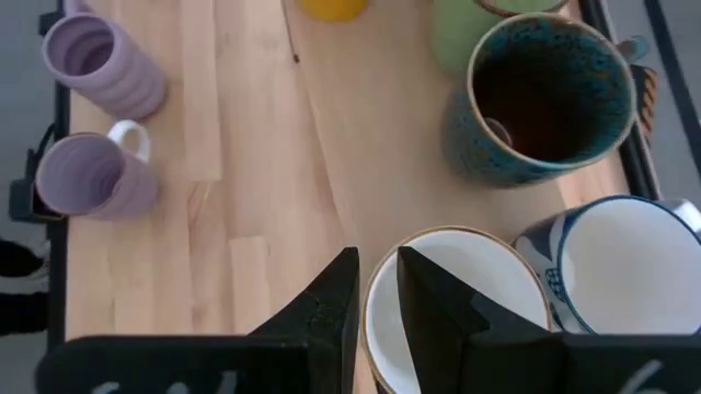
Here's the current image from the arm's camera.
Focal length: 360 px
**Question:** In centimeters, what are the coordinates of the handle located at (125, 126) in a camera-aligned frame (x right, y down, z forward) whose origin is the gripper's fingertip point?
**Answer:** (-25.0, -9.8, 27.0)

